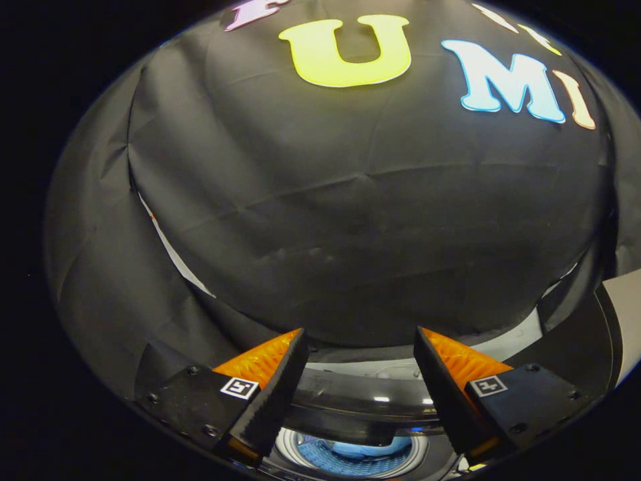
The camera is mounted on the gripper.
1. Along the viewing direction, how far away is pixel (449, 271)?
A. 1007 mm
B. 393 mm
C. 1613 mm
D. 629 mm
D. 629 mm
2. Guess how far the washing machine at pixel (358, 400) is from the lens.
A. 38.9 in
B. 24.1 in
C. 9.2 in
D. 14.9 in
C. 9.2 in
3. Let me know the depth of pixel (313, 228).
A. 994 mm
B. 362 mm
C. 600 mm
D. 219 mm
C. 600 mm
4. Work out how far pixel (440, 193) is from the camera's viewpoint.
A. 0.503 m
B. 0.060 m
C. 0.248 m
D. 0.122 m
A. 0.503 m
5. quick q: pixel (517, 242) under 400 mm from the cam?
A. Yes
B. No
B. No
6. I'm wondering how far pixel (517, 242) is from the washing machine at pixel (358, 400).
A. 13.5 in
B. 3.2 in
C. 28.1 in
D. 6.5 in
C. 28.1 in
